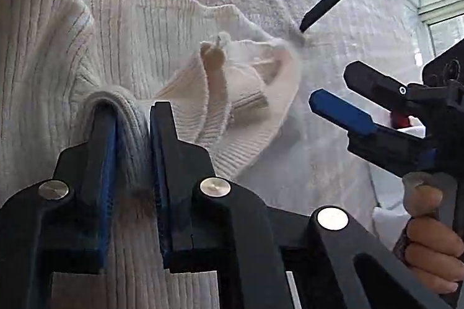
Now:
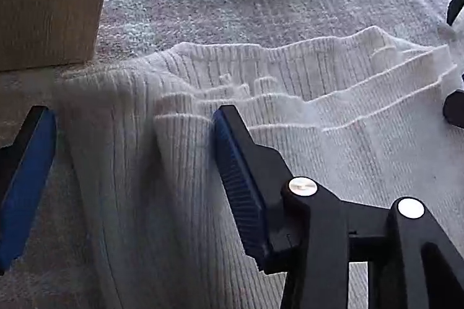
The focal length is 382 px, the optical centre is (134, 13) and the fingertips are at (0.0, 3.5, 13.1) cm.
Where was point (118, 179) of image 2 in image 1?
[5, 58]
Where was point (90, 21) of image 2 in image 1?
out of view
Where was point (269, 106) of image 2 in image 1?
[131, 40]
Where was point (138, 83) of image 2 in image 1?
out of view
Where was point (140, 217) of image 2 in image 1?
[17, 97]
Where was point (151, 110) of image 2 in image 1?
[44, 5]
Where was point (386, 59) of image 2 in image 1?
[237, 35]
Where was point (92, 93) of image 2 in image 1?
out of view
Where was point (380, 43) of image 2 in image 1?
[234, 20]
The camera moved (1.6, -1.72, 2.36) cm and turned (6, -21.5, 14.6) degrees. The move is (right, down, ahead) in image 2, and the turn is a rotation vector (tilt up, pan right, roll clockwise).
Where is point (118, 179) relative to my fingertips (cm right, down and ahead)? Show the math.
Same point in image 1: (5, 58)
Lens distortion: too large to triangulate
Depth by eye ≈ 11.5 cm
Right of the camera ≈ -0.5 cm
Down from the camera ≈ 5.4 cm
From the fingertips = (right, down, depth) - fingertips = (-0.5, 5.4, 11.5) - (0.0, 3.5, 13.1) = (-0.5, 1.9, -1.6) cm
Between the fingers? maybe
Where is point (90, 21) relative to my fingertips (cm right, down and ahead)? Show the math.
Same point in image 1: out of view, so can't triangulate
Depth by eye ≈ 13.5 cm
Right of the camera = (x - centre x) × depth / focal length = (90 - 134) × 13.5 / 382 = -1.6 cm
Down from the camera = (y - centre y) × depth / focal length = (21 - 13) × 13.5 / 382 = 0.3 cm
From the fingertips = (right, down, depth) - fingertips = (-1.6, 0.3, 13.5) - (0.0, 3.5, 13.1) = (-1.6, -3.2, 0.4) cm
Between the fingers? no
